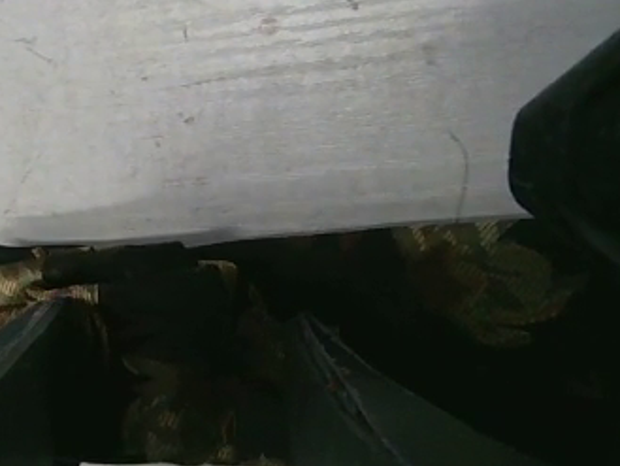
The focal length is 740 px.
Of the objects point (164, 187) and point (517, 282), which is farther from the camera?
point (164, 187)

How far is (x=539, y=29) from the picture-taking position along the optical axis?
0.14 metres

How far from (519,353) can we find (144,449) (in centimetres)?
6.9

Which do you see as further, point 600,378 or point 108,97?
point 108,97

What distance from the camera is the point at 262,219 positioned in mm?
155

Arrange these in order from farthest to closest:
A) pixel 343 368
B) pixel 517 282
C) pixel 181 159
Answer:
pixel 181 159, pixel 517 282, pixel 343 368

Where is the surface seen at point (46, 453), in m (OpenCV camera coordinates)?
(-0.047, 0.039, 0.125)

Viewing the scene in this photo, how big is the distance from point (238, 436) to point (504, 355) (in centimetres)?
5.1

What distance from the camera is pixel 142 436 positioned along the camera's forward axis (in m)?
0.13

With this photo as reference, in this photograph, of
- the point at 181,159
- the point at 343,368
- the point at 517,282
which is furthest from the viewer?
the point at 181,159

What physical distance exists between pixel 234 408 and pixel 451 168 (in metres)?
0.06

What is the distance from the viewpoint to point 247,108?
5.90 inches

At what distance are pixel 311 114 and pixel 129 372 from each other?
6.1 centimetres

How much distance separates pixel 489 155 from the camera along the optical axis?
0.14 metres

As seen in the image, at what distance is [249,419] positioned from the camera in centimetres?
14.0

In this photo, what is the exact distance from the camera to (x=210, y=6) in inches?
5.78

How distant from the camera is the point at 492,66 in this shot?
13.8cm

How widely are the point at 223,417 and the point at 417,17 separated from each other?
0.267 feet

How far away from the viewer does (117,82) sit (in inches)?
6.09

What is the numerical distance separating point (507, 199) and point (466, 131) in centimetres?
1.5

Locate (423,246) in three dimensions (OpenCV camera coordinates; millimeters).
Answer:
(19, 2, 135)

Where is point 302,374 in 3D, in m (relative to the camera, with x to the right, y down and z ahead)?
(-0.002, 0.024, 0.124)

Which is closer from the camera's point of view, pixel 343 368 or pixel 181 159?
pixel 343 368
